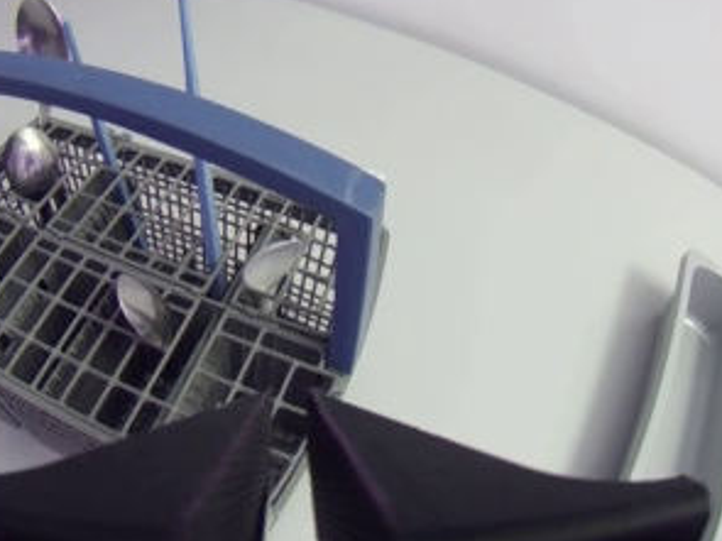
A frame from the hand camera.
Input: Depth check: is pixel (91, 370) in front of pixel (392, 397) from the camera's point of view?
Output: yes
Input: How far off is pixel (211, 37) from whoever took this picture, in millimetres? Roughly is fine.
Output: around 568mm
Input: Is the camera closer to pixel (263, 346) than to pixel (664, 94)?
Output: yes
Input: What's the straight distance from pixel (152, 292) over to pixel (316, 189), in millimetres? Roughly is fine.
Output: around 91mm
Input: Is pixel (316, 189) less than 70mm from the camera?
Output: no
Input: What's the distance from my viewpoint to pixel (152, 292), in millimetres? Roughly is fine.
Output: around 205mm
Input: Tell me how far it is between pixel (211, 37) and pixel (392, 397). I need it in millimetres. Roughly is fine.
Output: around 445mm
